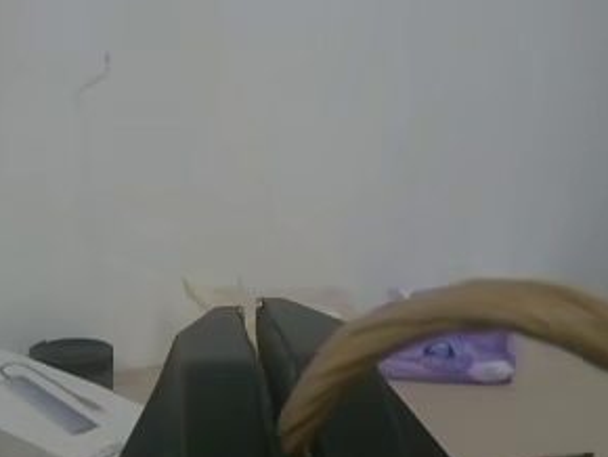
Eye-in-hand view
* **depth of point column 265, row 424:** 6.5cm
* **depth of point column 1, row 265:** 61.5cm
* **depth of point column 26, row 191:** 61.9cm
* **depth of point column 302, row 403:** 6.6cm
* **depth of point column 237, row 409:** 6.6cm
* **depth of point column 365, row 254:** 82.2cm
